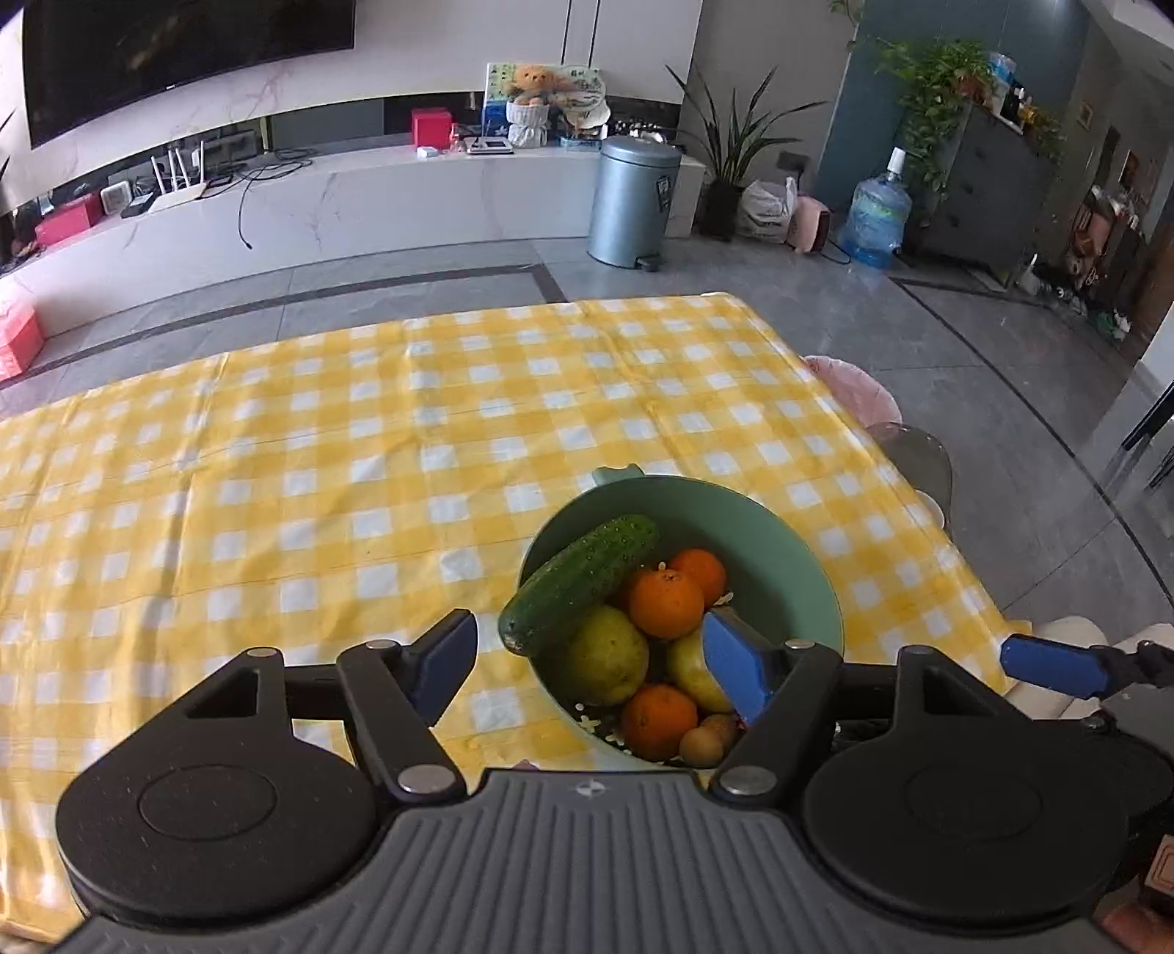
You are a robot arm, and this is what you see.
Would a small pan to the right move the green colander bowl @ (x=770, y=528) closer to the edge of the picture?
no
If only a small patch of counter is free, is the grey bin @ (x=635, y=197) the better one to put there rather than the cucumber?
no
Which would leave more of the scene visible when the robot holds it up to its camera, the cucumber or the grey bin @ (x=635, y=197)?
the cucumber
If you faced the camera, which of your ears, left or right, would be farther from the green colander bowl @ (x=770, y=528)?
right
